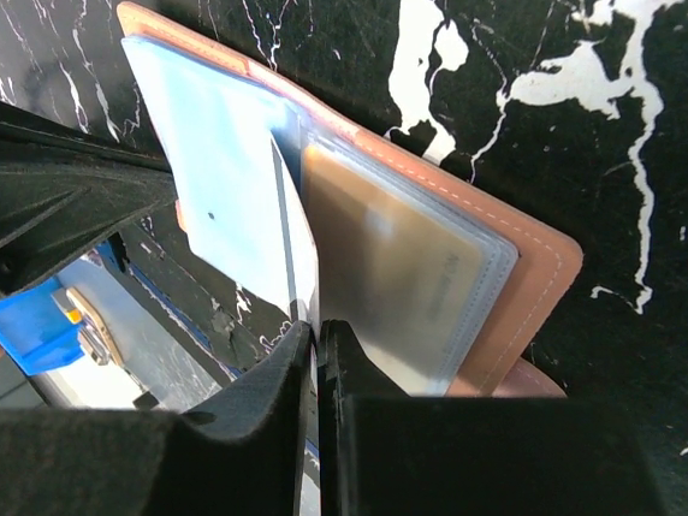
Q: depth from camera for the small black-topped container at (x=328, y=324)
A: Not in view
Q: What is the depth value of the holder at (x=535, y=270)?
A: 0.100 metres
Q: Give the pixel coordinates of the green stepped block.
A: Can't see any green stepped block
